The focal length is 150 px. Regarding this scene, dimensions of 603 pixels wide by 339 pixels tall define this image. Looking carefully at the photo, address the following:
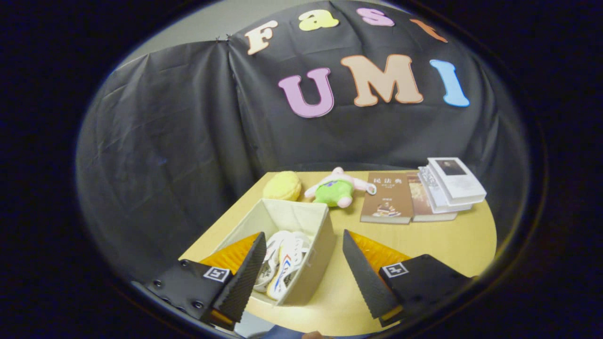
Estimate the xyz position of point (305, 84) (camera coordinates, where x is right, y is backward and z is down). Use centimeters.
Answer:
(-0.2, -71.7, -57.8)

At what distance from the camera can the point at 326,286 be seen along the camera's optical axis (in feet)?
0.919

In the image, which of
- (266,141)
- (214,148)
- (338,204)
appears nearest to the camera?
(338,204)

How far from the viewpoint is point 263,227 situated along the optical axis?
15.56 inches

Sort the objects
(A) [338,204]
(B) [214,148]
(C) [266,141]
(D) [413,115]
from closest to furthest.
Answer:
(A) [338,204] → (D) [413,115] → (B) [214,148] → (C) [266,141]

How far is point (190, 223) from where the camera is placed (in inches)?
27.51

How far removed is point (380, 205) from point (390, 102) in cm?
57.0

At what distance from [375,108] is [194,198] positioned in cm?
114.9

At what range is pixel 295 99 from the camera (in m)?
0.790

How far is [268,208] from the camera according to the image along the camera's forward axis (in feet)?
1.336

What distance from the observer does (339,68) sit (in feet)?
1.935

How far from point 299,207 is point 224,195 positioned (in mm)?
757

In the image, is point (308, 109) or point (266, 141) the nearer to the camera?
point (308, 109)

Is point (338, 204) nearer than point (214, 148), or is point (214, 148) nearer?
point (338, 204)

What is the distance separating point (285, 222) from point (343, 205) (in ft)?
0.620

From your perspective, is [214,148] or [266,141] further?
[266,141]

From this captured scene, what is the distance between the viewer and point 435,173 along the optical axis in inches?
16.57

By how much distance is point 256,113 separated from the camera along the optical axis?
2.961ft

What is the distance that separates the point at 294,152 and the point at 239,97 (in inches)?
23.61

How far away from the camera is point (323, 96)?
0.723m

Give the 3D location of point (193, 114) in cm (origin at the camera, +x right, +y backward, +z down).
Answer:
(-66.3, -66.6, -41.3)

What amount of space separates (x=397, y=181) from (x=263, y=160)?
87.2 cm

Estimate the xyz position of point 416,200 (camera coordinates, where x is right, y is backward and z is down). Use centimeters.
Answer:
(37.7, -41.8, 9.8)
